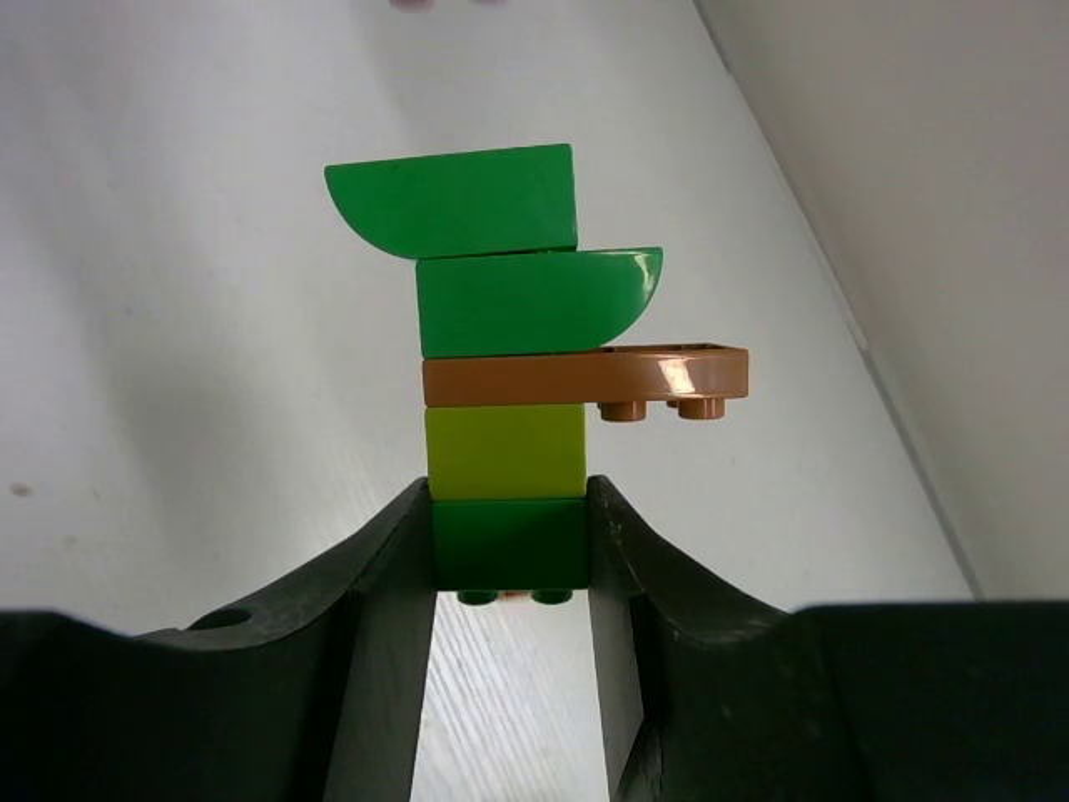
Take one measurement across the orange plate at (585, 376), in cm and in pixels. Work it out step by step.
True span ≈ 6.3 cm
Edge pixels: (423, 379), (749, 379)
Apparent span = 749 − 423 = 326 px
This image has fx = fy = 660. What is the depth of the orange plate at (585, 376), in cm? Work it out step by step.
Distance = focal length × true span ÷ apparent span = 660 × 6.3 ÷ 326 = 12.8 cm
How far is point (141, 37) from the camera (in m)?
0.297
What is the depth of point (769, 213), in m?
0.477
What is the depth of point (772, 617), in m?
0.072
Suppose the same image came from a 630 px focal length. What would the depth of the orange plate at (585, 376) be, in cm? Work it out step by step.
Distance = focal length × true span ÷ apparent span = 630 × 6.3 ÷ 326 = 12.2 cm
